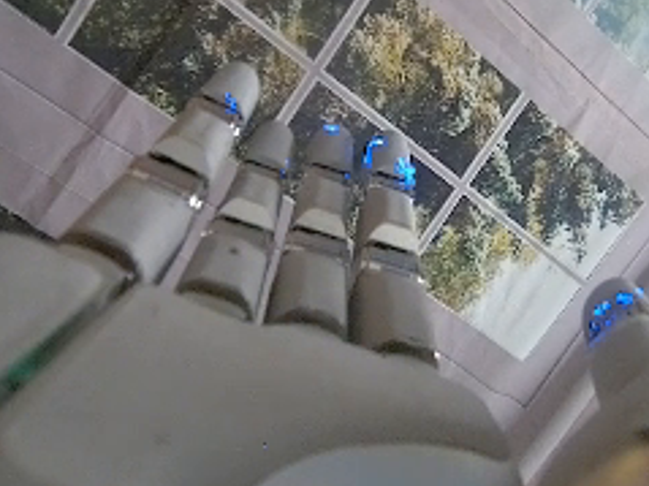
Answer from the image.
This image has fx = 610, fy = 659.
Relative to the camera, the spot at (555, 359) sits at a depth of 28.4 inches.
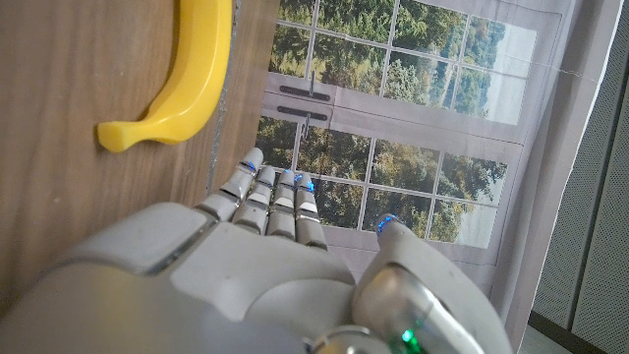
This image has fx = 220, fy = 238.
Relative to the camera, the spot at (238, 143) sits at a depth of 15.1 inches.
